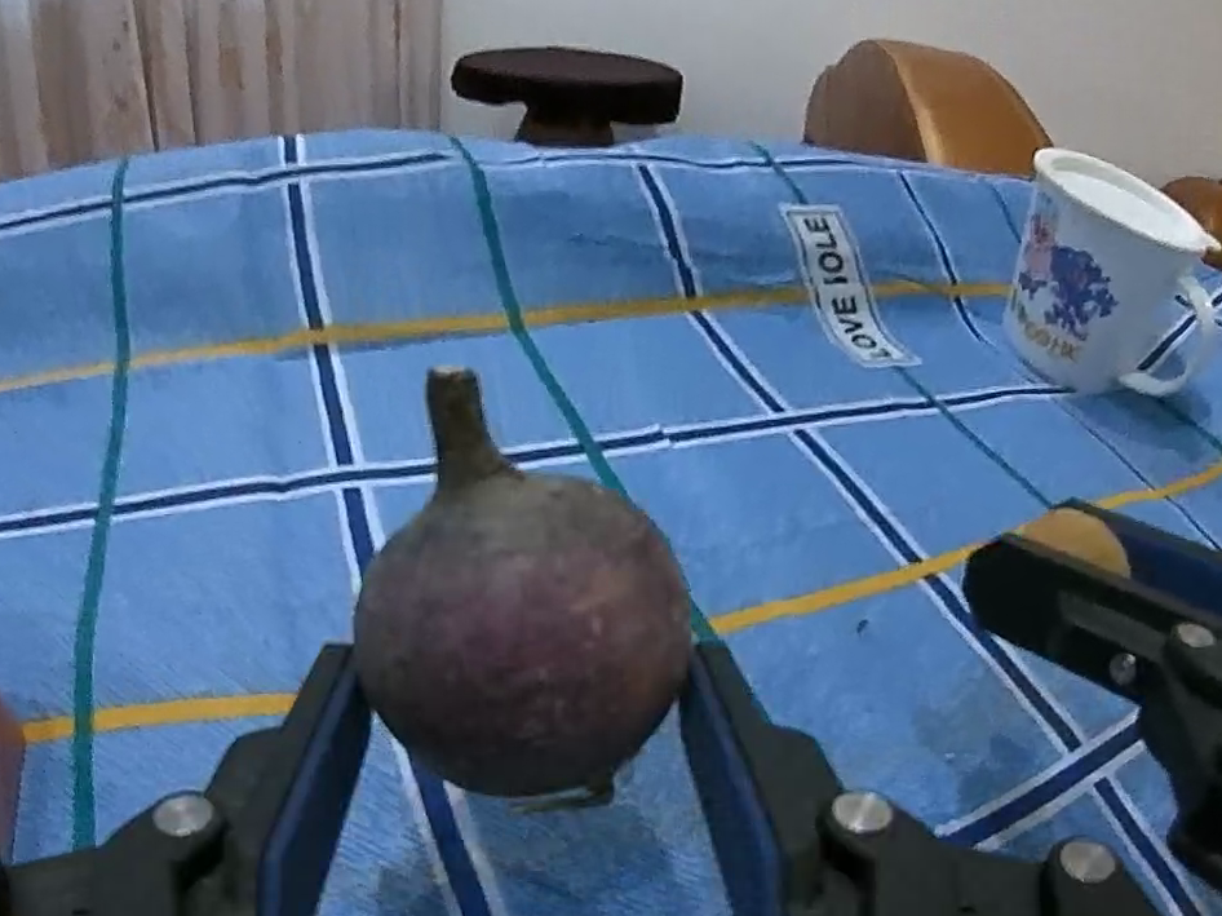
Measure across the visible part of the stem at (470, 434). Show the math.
Physical size ≈ 1.5 cm
Edge pixels: (464, 369), (476, 482)
Size in pixels = √((476 - 464)² + (482 - 369)²) = 114 px
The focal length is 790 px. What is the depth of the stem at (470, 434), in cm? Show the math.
Depth = focal length × physical size / size in pixels = 790 × 1.5 / 114 = 10.4 cm
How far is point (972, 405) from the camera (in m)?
0.294
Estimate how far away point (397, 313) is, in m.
0.301
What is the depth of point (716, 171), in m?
0.345
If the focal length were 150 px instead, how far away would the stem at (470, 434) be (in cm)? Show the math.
Depth = focal length × physical size / size in pixels = 150 × 1.5 / 114 = 2.0 cm
